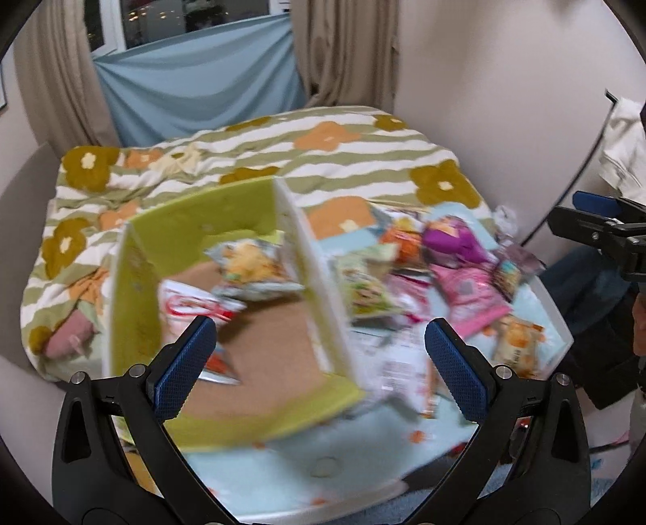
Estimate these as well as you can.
Along the viewing direction, how far away is the chip bag @ [254, 270]? [centimeters] Number only. Answer: 31.3
Checking: how far is the pink bag @ [472, 295] from my camera right now? [centimeters] Number only. Answer: 29.5
Estimate depth: the purple bag @ [452, 238]. [centimeters] Number only. Answer: 33.7
Which is the more faraway one, the light blue table @ [307, 456] or the green cardboard box @ [137, 283]? Answer: green cardboard box
How far is the chip bag @ [254, 270] to the red-and-white shrimp snack bag @ [189, 302]? [centimeters] Number only. Answer: 9.4
From the green cardboard box @ [137, 283], how far is the purple bag @ [452, 238]? [centimeters] Number only. Answer: 46.7
